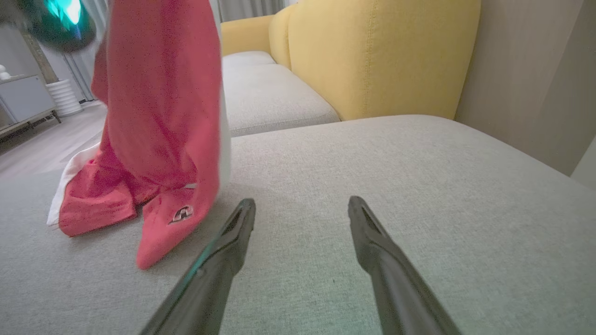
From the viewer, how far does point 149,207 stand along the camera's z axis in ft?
0.78

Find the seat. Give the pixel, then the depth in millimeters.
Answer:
[372, 153], 324 millimeters

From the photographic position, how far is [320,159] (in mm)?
319

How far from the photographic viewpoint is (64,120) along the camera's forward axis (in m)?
2.36

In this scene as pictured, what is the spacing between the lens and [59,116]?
244.8cm

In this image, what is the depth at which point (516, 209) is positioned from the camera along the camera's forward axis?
8.68 inches

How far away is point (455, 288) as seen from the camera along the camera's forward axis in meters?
0.17

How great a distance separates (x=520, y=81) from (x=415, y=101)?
21.1 centimetres

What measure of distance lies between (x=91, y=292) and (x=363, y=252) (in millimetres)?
230

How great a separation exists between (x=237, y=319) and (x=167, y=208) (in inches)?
4.93

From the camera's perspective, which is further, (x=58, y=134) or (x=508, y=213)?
(x=58, y=134)

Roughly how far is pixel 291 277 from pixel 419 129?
0.35 m

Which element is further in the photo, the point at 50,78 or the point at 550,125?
the point at 50,78

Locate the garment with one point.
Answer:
(158, 117)

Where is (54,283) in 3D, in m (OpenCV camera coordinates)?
(-0.217, 0.086, 0.193)

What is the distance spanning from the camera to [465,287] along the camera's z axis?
16.5cm

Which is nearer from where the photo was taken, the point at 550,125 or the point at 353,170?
the point at 353,170

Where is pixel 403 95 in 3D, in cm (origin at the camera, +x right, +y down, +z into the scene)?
(26.6, -23.1, 57.8)

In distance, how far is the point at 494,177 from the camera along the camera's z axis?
10.40 inches
